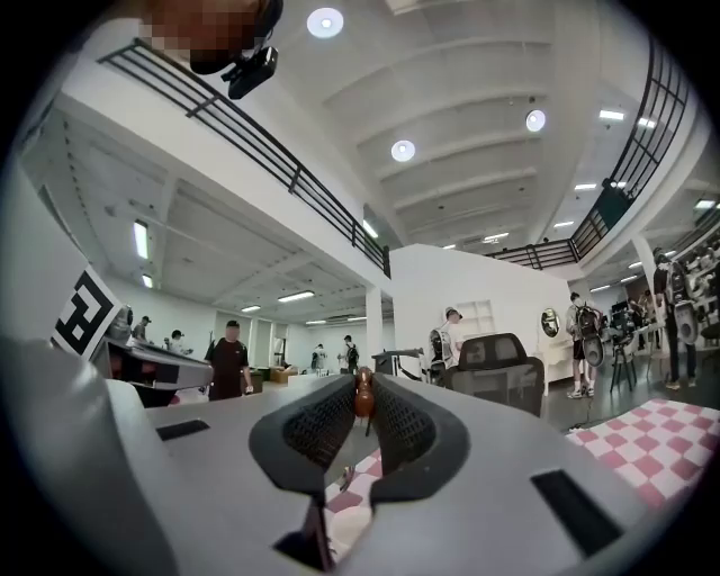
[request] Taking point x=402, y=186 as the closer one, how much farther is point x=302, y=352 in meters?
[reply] 1.12
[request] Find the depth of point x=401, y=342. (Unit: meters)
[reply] 3.77
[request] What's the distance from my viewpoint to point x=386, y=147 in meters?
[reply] 4.08
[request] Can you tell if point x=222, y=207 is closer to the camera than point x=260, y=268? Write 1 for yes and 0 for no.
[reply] 1
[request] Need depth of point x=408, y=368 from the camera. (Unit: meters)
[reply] 2.37
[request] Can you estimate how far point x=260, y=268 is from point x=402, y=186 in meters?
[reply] 5.20
